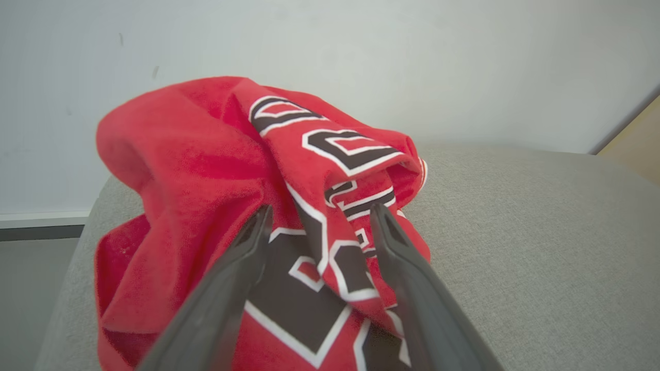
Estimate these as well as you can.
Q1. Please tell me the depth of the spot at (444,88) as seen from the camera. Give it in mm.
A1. 418 millimeters

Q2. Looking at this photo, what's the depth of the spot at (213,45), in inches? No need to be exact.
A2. 12 inches

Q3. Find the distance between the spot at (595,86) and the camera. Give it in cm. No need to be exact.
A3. 47 centimeters

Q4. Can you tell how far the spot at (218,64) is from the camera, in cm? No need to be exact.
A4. 32 centimeters

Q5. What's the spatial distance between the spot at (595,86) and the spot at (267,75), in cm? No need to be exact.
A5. 63 centimeters

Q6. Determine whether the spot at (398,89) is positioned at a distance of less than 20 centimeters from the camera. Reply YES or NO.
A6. NO

